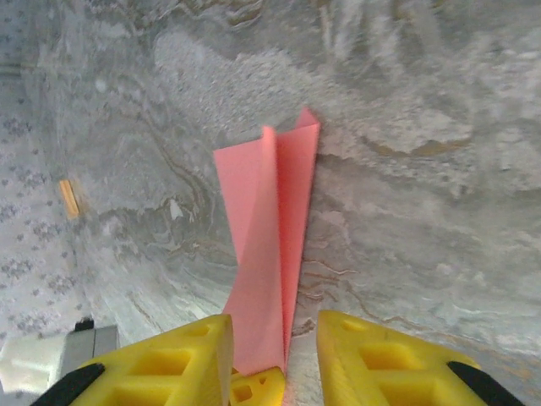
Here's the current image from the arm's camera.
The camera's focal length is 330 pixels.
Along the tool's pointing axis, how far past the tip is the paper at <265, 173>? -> 3.9 inches
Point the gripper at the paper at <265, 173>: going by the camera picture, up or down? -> up
